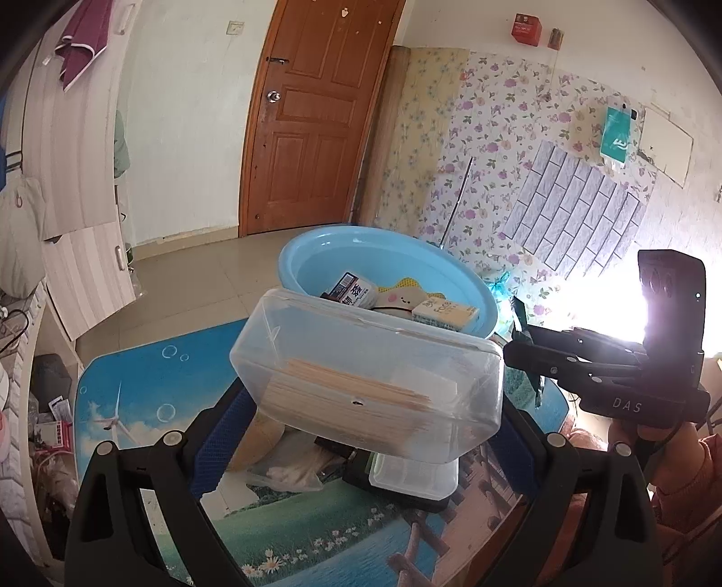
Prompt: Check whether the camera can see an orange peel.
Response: No.

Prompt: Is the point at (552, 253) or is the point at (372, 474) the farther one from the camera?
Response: the point at (552, 253)

